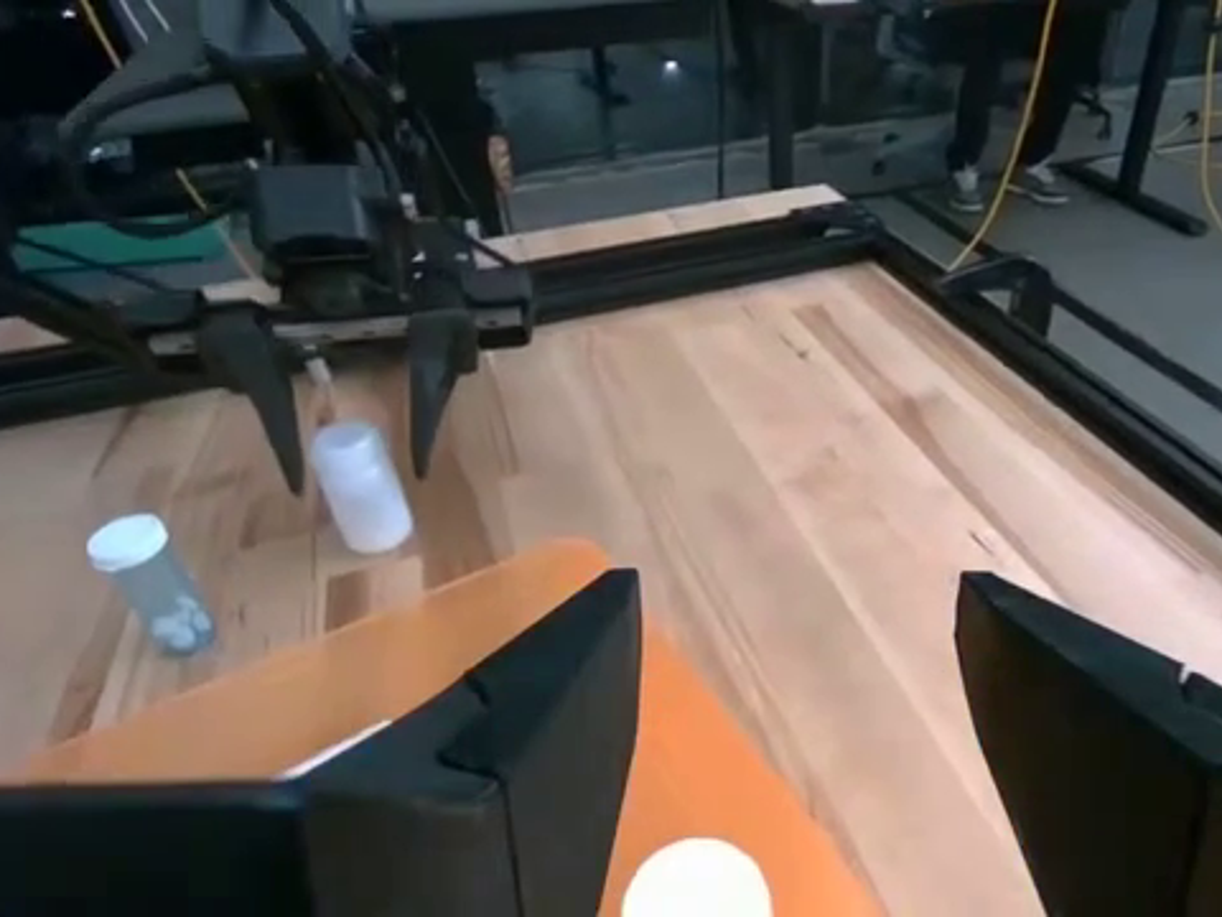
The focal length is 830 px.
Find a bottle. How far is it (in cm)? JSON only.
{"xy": [352, 462], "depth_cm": 37.6}
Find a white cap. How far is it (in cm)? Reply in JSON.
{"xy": [126, 543], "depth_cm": 32.8}
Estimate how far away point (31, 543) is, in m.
0.422
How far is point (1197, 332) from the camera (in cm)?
246.5
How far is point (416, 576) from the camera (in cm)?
39.3
